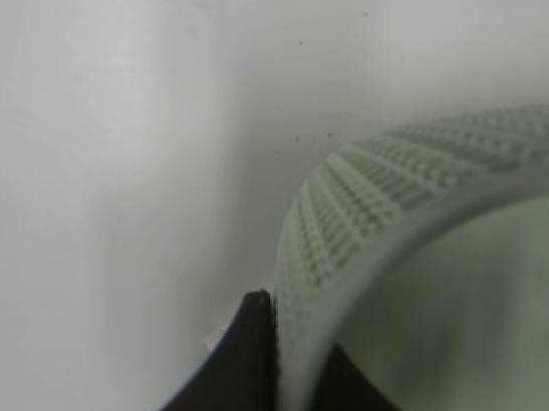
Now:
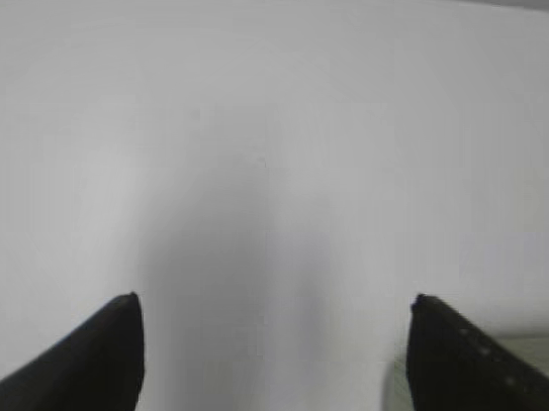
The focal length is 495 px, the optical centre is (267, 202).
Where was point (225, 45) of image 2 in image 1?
out of view
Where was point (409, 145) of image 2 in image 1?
out of view
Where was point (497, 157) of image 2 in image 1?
out of view
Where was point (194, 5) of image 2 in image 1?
out of view
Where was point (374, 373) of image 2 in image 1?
out of view
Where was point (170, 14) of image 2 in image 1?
out of view
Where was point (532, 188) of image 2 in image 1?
out of view
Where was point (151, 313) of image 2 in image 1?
out of view
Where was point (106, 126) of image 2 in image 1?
out of view
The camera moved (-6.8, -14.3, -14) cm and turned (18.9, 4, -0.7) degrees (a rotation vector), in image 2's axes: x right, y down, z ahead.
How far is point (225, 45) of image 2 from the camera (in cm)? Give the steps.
In image 1: out of view, so can't triangulate
Estimated depth ~ 32.8 cm
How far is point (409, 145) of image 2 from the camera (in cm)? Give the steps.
In image 1: out of view, so can't triangulate
Estimated depth ~ 34.7 cm
